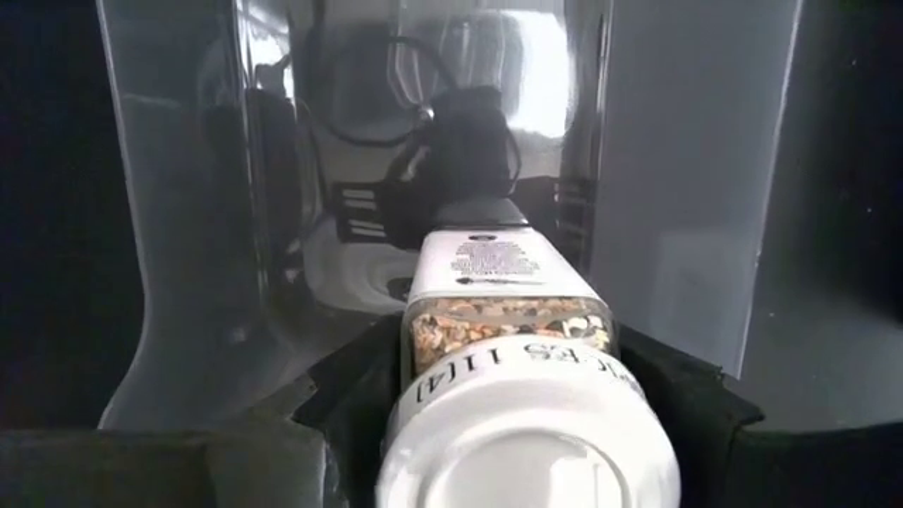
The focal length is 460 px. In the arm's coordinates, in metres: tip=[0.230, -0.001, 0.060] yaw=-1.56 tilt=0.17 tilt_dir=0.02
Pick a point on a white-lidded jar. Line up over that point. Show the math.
White-lidded jar: at (511, 381)
Going straight down, the gripper lands at: (500, 332)
Offset right in the image: about -0.003 m
Offset up in the image: about 0.010 m (measured parallel to the ground, though from here the point appears below the landing spot)
Image right, in the arm's axes = (cos(yaw), sin(yaw)) = (cos(-1.56), sin(-1.56)) = (0.011, -1.000)
Image up, in the arm's axes = (-sin(yaw), cos(yaw)) = (1.000, 0.011)
Move = offset right * image right + offset up * image up = -0.003 * (0.011, -1.000) + 0.010 * (1.000, 0.011) = (0.010, 0.003) m
New position = tip + move = (0.230, -0.001) + (0.010, 0.003) = (0.240, 0.002) m
Distance to move = sqrt(0.010^2 + 0.003^2) = 0.010 m
Already lined up (within 0.02 m)? 0.010 < 0.02, so yes
